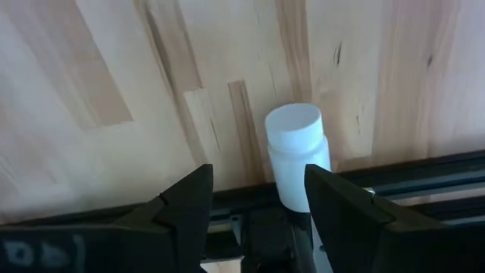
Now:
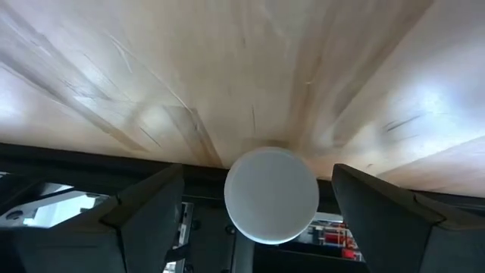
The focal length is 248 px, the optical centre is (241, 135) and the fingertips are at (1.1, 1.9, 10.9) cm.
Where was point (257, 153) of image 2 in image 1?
[275, 111]
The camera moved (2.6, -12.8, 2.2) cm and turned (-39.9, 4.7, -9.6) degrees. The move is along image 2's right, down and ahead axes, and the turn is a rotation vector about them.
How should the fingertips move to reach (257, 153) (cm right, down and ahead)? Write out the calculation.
Same point in image 1: (275, 111)
Lens distortion: small
Corrected for the turn = (275, 111) rotated by (39.9, -4.7, 9.6) degrees = (287, -106)
Disparity in y = -106 - 153 = -259 px
Pixels from centre = -106 - 135 = -241 px
Depth = (focal length * move down - pixels from centre * move ahead) / disparity = (248 * (-12.8) - (-241) * 2.2) / (-259) = (-3174.4 - (-530.2)) / (-259) = -2644.2 / (-259) = 10.2 cm
Right of the camera = (x - centre x) * depth / focal length = (257 - 241) * 10.2 / 248 = 0.7 cm
Down from the camera = (y - centre y) * depth / focal length = (153 - 135) * 10.2 / 248 = 0.7 cm
Offset = (right, down, depth) - fingertips = (0.7, 0.7, 10.2) - (1.1, 1.9, 10.9) = (-0.4, -1.2, -0.7) cm
Between the fingers? maybe
